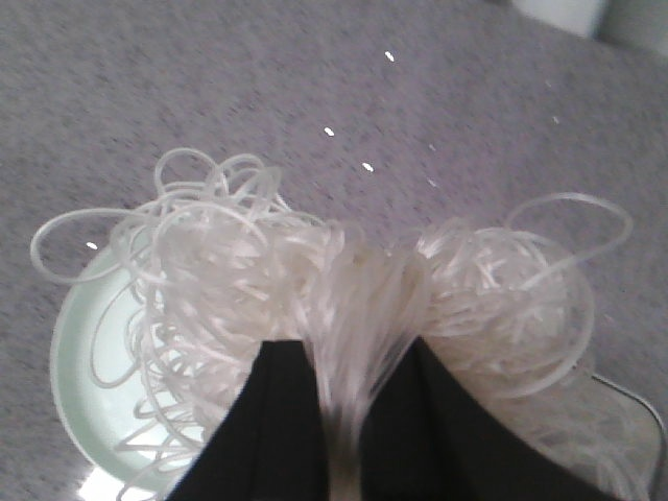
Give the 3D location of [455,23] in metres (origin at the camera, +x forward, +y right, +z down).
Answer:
(0.481, 0.116, -0.200)

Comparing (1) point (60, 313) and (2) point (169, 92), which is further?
(2) point (169, 92)

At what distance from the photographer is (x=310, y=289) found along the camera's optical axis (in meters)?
0.118

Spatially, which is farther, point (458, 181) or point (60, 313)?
point (458, 181)

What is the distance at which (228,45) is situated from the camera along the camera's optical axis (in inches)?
18.92

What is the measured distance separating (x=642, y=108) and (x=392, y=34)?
0.222 meters

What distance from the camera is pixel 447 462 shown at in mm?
76

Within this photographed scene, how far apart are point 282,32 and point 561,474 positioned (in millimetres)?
478

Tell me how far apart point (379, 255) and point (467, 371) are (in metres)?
0.035

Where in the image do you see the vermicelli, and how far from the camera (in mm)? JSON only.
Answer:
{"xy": [231, 261], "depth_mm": 145}

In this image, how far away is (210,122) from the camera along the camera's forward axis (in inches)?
17.41

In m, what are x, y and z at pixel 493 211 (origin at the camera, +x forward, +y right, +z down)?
(0.393, 0.124, -0.021)

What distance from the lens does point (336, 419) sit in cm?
9.4

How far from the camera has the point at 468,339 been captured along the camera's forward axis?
12.5 centimetres

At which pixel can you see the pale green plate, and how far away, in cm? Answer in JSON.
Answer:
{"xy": [73, 375], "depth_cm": 33.5}

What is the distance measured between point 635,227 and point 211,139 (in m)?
0.338

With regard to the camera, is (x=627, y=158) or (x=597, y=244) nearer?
(x=597, y=244)

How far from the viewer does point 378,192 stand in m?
0.404

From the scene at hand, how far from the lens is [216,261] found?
0.148 meters
